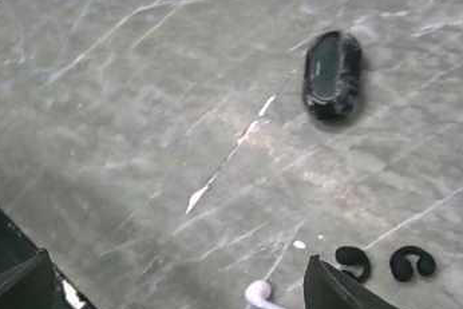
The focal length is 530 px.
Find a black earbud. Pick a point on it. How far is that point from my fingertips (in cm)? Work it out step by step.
Where the fingertips would meet: pixel (177, 271), depth: about 14.9 cm
Black earbud: pixel (402, 268), depth: about 32.6 cm
Ahead = object depth - fingertip depth = 32.6 - 14.9 = 17.7 cm
Right of the fingertips: about 13.3 cm
Down from the fingertips: about 2.0 cm
Distance = sqrt(ahead^2 + right^2 + down^2) = sqrt(17.7^2 + 13.3^2 + 2.0^2) = 22.2 cm
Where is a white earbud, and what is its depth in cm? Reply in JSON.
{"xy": [258, 292], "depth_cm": 35.3}
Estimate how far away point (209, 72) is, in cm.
42.6
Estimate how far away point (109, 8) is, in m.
0.48
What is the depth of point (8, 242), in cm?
45.9
